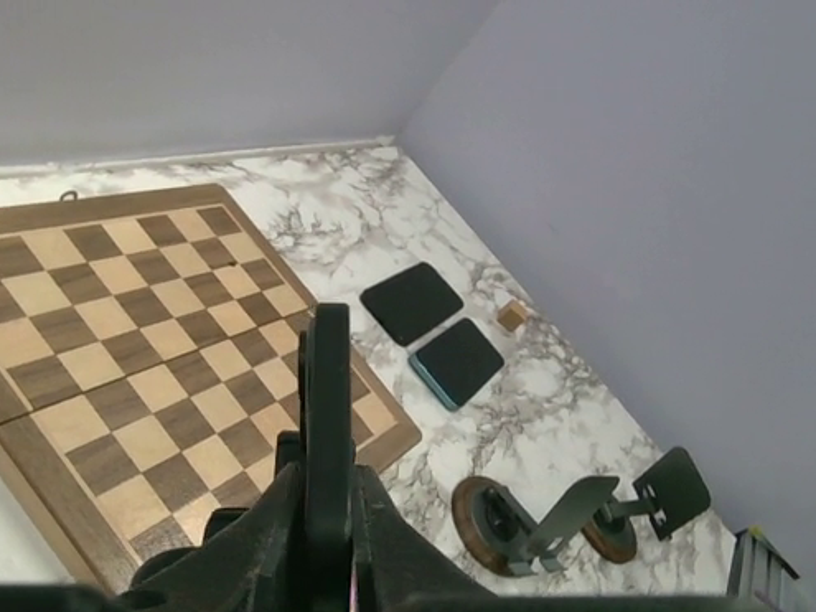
Question: The gripper needs to line up with the brown wooden chessboard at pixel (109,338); what side-to-side move does that take?
Answer: 0.151 metres left, roughly.

Question: Is the brown wooden chessboard still farther away than 0.085 metres along the line the tool tip is pointing? (yes/no)
Answer: Yes.

